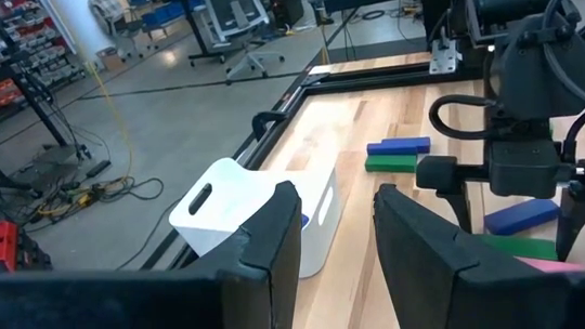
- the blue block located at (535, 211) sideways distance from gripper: 0.241 m right
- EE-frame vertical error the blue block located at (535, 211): 0.152 m down
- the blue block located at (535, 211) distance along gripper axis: 0.236 m
